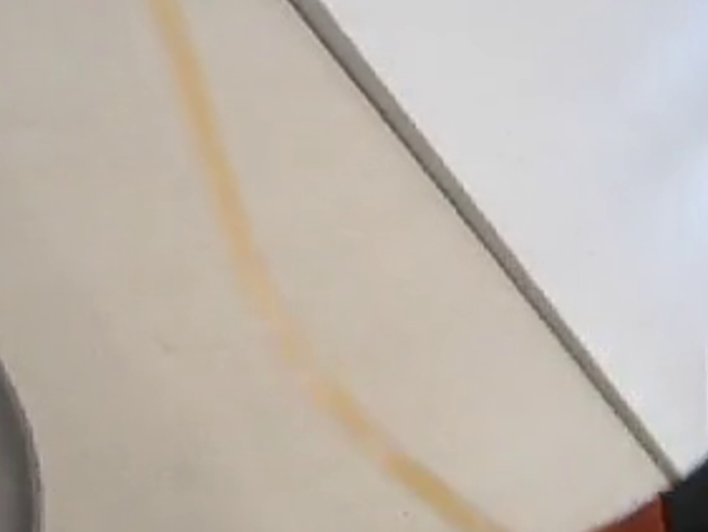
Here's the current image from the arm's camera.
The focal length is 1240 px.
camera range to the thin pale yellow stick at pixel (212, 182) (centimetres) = 70.0
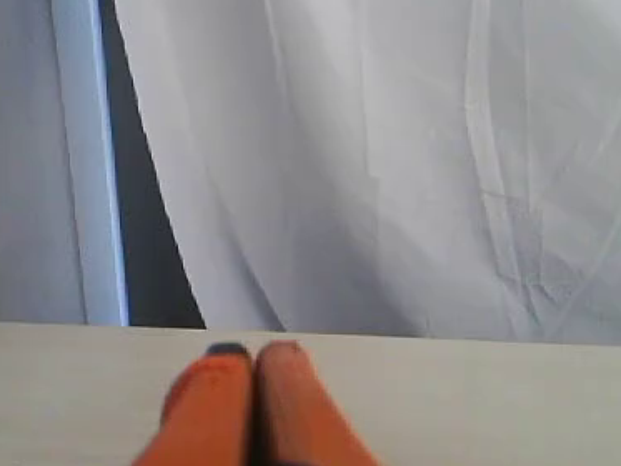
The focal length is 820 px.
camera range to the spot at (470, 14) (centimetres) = 70.4
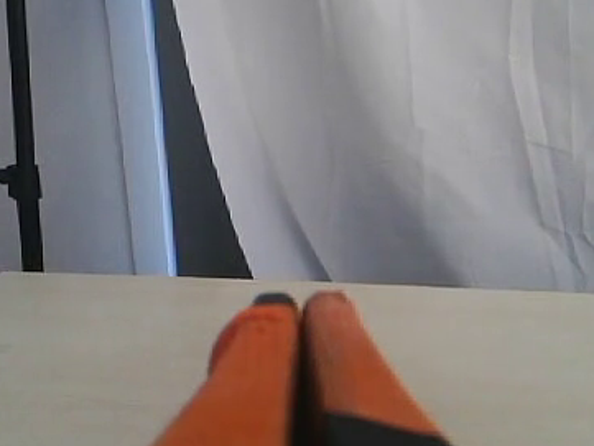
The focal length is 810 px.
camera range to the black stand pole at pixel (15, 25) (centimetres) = 74.3
